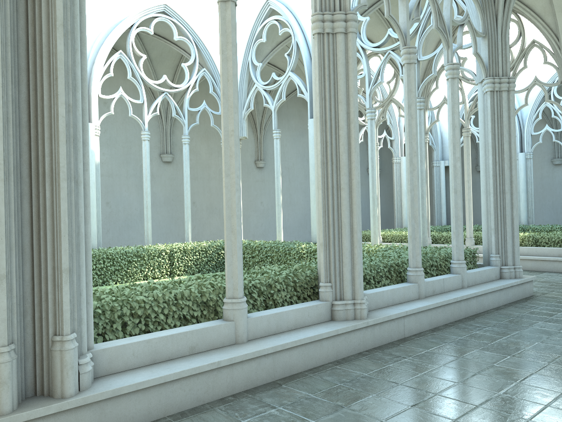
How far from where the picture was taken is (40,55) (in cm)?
358

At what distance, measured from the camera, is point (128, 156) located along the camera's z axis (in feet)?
57.6

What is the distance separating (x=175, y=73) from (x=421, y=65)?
8.71 metres

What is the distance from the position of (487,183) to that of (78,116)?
303 inches

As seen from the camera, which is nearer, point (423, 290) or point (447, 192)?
point (423, 290)

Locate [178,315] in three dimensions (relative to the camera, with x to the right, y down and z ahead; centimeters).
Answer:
(-106, 108, 502)

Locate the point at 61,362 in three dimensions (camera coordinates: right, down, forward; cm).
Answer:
(-158, 109, 351)

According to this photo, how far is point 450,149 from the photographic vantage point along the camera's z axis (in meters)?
8.12

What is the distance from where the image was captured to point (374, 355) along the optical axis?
18.2 feet

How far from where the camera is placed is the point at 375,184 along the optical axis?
37.2ft

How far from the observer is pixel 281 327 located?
5.29 metres

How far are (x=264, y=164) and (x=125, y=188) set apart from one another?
6.69 m

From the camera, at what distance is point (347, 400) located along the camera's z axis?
4.26 meters

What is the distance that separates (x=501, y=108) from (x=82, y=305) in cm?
810

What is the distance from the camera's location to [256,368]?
4.66m

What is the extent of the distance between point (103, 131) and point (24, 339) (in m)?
14.6

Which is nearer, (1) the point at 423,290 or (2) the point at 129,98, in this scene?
(1) the point at 423,290

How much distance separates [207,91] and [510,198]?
13899mm

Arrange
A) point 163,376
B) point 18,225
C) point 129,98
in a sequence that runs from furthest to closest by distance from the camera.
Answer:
point 129,98 → point 163,376 → point 18,225

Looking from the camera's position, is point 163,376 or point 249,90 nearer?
point 163,376

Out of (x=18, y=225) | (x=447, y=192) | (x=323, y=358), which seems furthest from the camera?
(x=447, y=192)

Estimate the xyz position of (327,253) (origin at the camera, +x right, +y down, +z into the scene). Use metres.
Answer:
(0.56, 0.51, 5.87)

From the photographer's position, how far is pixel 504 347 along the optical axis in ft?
18.9
